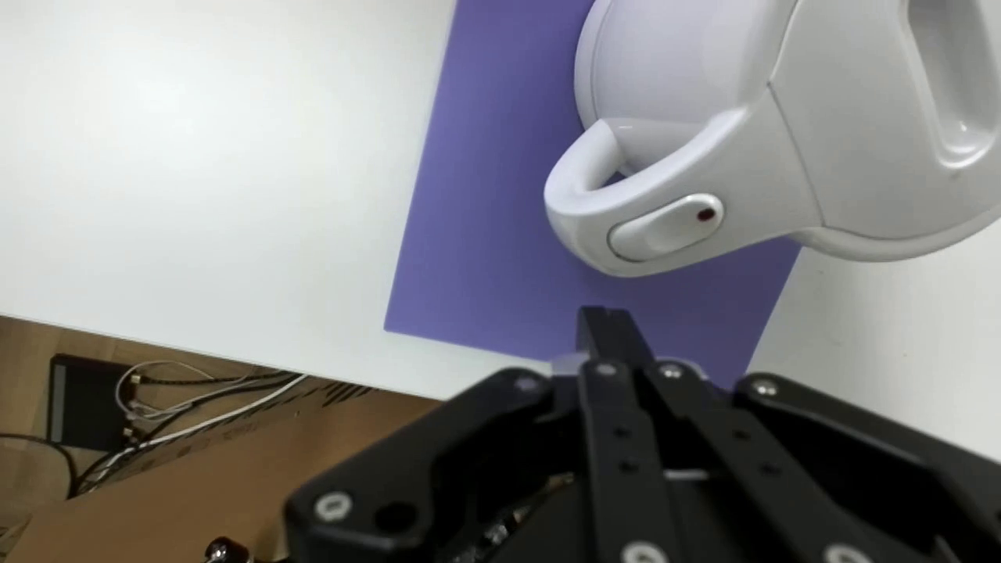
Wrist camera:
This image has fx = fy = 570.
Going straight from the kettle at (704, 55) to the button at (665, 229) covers 6 centimetres.
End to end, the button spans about 4 centimetres.
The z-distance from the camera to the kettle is 19 centimetres.
